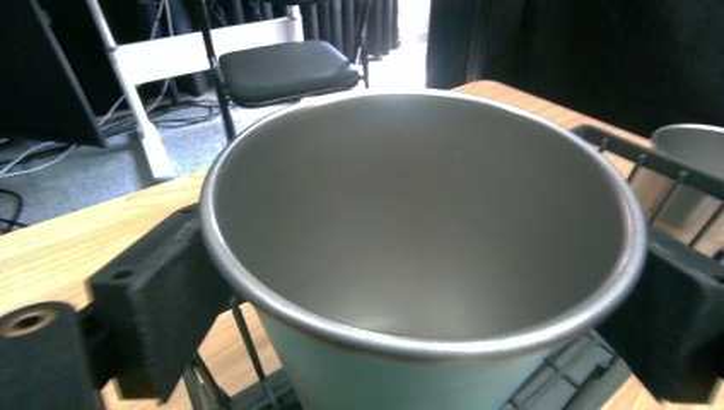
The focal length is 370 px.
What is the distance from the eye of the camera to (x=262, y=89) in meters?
0.95

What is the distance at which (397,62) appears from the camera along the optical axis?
7.486 feet

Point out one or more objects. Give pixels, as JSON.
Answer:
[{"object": "upright round steel cup", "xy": [419, 248]}]

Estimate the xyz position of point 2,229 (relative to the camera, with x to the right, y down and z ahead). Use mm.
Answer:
(-1174, 80, 1203)

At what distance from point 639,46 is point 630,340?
130.7 cm

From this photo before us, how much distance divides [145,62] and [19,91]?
41.2cm

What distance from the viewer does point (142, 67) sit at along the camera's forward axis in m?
1.44

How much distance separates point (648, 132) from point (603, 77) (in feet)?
0.71

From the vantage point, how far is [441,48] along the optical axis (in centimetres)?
132.2

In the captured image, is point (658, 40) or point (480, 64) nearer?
point (658, 40)

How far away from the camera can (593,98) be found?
119.6 cm

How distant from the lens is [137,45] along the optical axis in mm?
1403

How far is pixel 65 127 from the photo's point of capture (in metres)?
1.34

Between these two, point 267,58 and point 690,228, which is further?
point 267,58

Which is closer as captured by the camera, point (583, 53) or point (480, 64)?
point (583, 53)

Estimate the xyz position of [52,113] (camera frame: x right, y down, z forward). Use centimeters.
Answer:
(-110.5, -32.7, 131.0)

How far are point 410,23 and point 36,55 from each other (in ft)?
6.14

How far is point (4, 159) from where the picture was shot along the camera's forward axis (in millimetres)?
1508
